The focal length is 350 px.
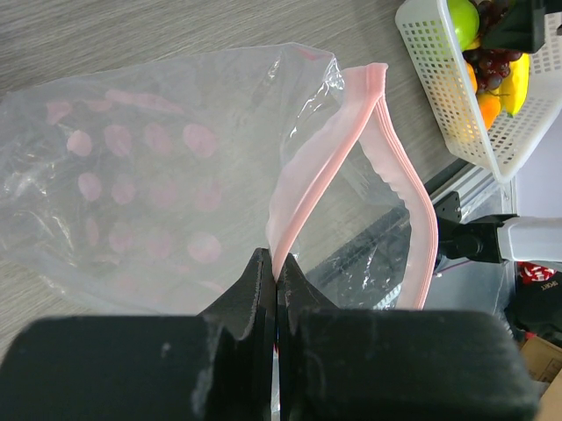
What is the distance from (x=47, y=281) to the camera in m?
0.33

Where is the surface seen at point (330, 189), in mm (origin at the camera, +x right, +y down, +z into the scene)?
(70, -32, 494)

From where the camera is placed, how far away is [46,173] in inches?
12.31

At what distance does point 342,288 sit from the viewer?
21.85 inches

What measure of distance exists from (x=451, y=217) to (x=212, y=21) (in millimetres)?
540

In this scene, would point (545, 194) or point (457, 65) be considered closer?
point (457, 65)

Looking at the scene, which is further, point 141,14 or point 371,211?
point 371,211

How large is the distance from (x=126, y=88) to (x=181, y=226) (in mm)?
153

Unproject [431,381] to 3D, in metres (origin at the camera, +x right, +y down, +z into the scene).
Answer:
(0.013, 0.015, 0.030)

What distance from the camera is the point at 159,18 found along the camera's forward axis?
1.090 feet

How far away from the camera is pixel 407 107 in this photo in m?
0.54

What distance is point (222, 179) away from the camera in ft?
1.32

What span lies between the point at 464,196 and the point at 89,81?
2.144 feet

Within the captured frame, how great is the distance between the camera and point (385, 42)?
0.49m

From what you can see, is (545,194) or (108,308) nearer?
(108,308)

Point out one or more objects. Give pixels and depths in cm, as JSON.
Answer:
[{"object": "basket", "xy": [457, 96], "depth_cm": 47.9}]

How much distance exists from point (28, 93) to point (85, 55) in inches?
2.30

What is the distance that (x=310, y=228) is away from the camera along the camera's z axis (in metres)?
0.49
